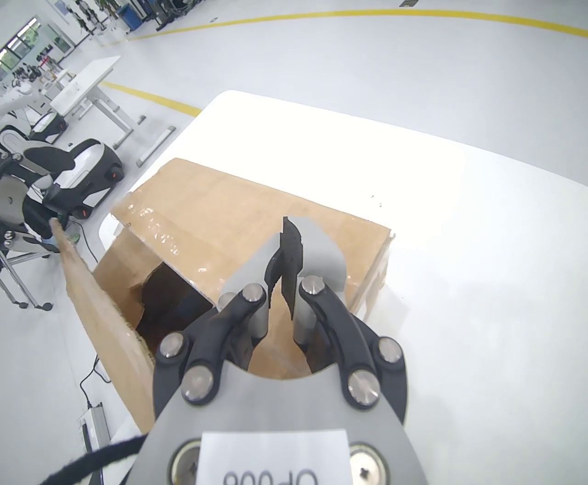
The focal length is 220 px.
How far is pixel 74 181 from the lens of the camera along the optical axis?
168.0 cm

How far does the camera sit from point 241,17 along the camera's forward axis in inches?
103.15

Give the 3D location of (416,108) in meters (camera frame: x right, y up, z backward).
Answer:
(0.711, 0.684, -1.142)

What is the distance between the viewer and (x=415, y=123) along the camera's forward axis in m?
1.11

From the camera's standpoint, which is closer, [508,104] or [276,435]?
[276,435]

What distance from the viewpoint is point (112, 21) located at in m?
4.28

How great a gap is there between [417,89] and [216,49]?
2.36 m

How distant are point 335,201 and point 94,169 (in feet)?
7.11

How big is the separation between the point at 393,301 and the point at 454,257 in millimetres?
97

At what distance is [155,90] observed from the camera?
254.1cm

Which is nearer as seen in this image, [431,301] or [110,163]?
[431,301]

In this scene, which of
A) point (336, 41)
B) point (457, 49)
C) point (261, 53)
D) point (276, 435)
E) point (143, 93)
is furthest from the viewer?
point (143, 93)

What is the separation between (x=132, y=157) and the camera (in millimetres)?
2018

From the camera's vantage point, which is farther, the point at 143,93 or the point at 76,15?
the point at 76,15

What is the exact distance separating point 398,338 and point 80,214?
97.85 inches

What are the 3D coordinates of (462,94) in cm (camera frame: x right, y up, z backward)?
(93.3, 73.5, -107.4)

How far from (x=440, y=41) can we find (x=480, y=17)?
14.50 inches

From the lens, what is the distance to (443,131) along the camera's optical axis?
1031mm

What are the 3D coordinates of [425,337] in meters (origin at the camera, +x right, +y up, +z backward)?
(0.167, -0.123, -0.254)

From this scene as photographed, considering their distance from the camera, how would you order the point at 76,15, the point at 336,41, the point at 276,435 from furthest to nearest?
the point at 76,15 → the point at 336,41 → the point at 276,435

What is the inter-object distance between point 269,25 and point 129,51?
3.73 meters

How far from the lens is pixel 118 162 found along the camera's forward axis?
6.209 ft

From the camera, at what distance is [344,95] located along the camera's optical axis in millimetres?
1376
